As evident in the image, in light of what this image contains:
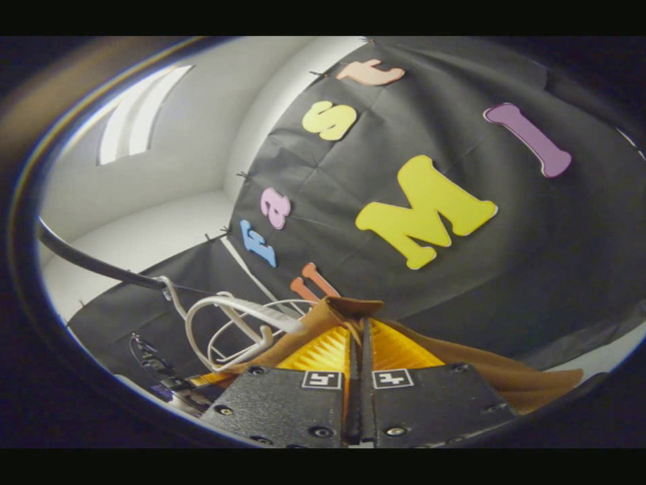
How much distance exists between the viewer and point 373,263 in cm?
71.2

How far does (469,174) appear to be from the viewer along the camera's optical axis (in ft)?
1.145

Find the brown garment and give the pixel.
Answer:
[504,377]

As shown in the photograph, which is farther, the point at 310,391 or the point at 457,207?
the point at 457,207

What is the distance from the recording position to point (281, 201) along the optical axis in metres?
0.851

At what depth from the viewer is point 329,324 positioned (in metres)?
0.132

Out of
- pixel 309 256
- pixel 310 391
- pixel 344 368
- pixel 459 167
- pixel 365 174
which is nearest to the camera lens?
pixel 310 391

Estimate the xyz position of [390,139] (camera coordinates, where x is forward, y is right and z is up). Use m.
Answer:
(0.447, 0.162, 0.313)

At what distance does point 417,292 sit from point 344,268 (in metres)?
0.292

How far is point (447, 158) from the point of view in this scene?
1.212 ft

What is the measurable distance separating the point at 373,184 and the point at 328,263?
1.326 feet

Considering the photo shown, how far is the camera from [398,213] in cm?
54.6

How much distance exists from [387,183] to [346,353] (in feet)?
1.713

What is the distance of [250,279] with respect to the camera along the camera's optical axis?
3.498ft

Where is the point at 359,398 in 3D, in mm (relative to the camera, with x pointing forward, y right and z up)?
(56, 11, -70)

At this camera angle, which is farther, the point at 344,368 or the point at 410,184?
the point at 410,184

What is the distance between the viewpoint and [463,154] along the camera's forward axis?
33.4cm

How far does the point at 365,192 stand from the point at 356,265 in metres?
0.316
